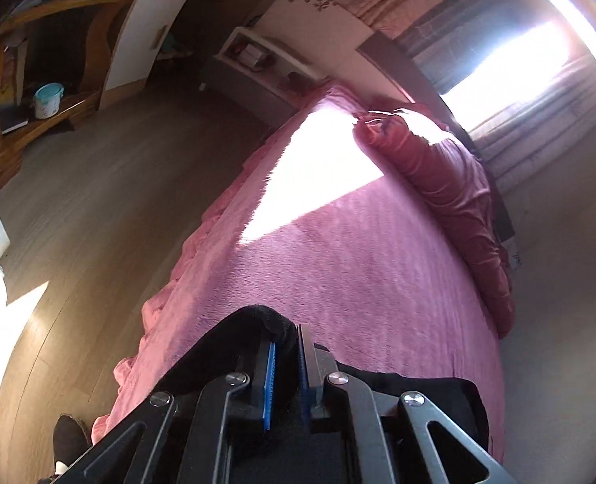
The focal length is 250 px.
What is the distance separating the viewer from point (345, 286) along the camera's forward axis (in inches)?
11.73

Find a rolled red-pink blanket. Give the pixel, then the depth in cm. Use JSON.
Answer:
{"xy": [444, 176], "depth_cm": 75.9}

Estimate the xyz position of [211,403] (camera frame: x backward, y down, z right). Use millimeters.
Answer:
(-60, 48, -26)

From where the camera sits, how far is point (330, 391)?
0.072 metres

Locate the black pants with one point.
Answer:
(267, 320)

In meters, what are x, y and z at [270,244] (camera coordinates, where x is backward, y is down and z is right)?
(-0.263, 0.003, -0.029)

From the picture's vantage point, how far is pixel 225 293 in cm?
20.9

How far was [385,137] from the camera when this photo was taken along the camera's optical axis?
0.719 meters

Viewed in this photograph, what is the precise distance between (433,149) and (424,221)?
0.274m

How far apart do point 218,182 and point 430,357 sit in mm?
867

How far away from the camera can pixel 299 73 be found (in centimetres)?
108.0

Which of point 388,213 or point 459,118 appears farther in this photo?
point 459,118

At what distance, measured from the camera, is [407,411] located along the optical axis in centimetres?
5.6

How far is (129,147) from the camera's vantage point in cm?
70.3

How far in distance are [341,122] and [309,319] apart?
646 mm

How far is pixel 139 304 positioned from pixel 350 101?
1.130 metres

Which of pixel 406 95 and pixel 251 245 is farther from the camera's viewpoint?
pixel 406 95

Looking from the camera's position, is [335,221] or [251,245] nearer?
[251,245]

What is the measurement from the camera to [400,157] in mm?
740
